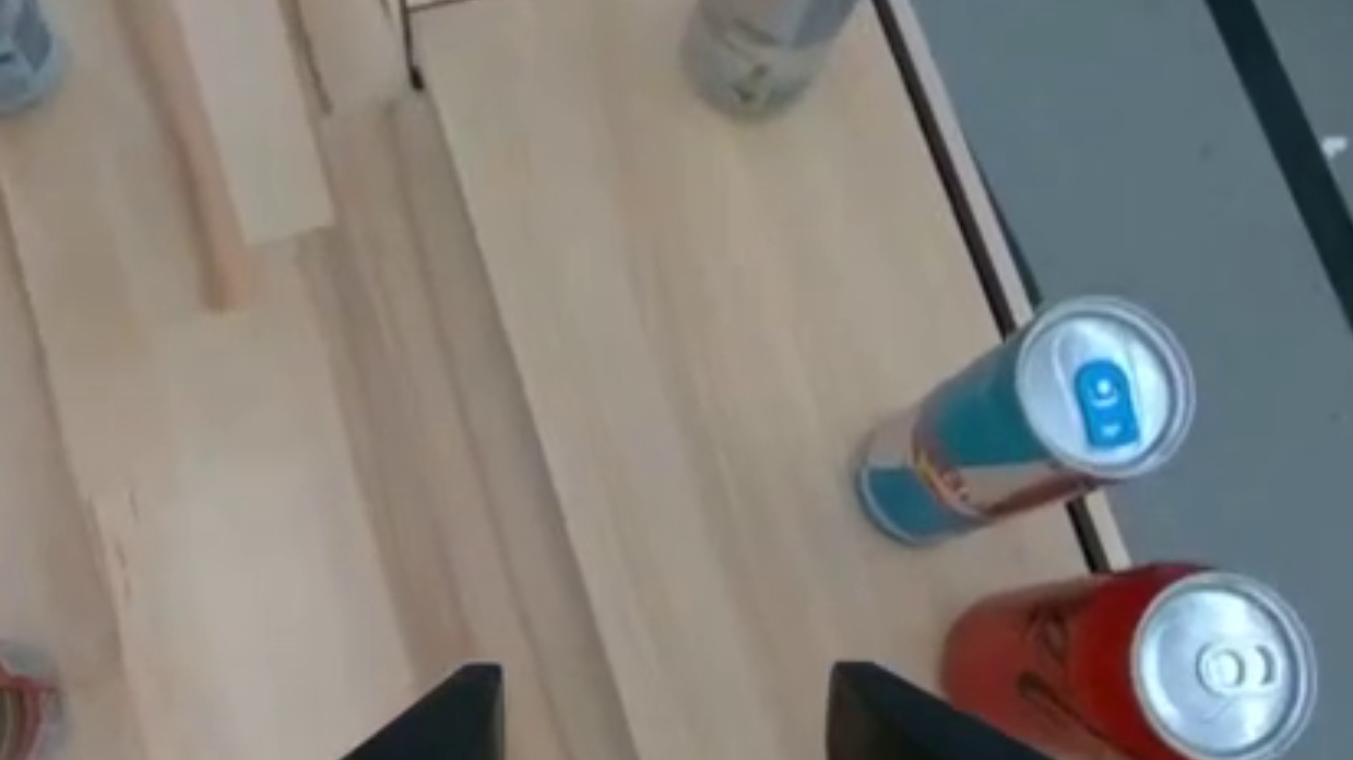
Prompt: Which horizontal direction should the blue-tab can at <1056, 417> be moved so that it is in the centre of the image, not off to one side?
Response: left

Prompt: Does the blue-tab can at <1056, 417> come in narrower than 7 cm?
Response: yep

